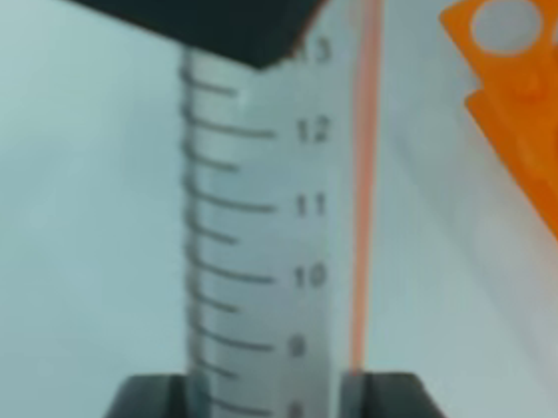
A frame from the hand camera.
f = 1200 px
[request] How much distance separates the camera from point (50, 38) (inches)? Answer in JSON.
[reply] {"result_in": 13.8}
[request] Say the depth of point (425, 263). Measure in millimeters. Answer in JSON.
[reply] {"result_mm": 305}
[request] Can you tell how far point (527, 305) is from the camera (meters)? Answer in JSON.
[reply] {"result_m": 0.295}
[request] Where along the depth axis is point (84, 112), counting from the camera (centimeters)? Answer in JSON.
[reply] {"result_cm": 34.2}
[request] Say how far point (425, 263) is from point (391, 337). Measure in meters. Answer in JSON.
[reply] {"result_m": 0.020}
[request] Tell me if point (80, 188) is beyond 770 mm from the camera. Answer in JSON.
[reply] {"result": false}
